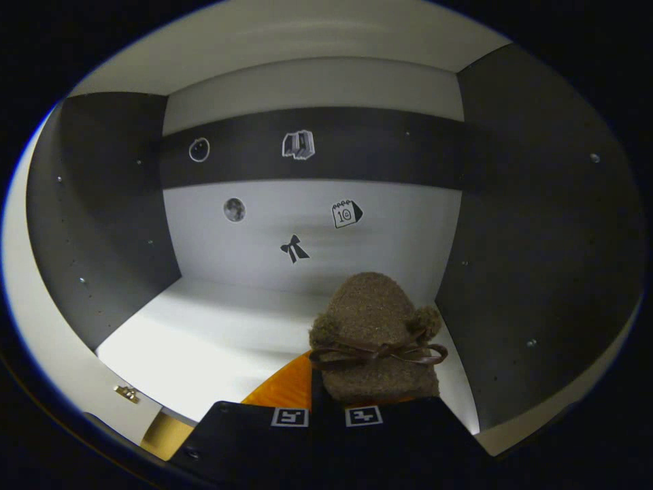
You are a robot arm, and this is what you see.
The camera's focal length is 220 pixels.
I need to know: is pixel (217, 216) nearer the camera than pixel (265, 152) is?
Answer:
no
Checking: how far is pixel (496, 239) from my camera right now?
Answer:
about 0.180 metres
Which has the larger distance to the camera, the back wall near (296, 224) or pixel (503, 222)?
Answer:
the back wall near (296, 224)
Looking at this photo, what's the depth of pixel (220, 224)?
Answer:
about 0.325 metres
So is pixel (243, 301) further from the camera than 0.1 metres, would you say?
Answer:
yes
